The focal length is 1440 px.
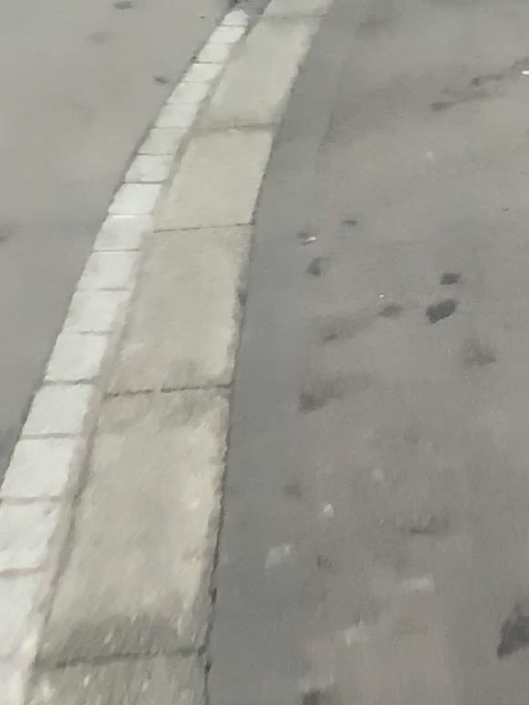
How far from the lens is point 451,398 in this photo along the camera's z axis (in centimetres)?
265

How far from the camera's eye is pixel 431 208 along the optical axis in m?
3.49

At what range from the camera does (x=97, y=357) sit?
9.72 feet

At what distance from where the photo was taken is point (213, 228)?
11.4 ft

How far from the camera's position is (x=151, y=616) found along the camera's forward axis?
7.02ft

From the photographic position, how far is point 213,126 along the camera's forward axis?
415cm

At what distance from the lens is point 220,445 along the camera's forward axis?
2.57 meters

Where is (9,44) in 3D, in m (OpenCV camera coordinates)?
(-0.86, -1.03, 5.00)

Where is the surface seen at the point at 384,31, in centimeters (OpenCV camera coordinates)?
(40, -106, 485)

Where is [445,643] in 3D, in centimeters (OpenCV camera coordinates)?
(26, 42, 203)

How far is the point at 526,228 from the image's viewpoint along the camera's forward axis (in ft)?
10.9

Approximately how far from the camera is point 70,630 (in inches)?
84.5
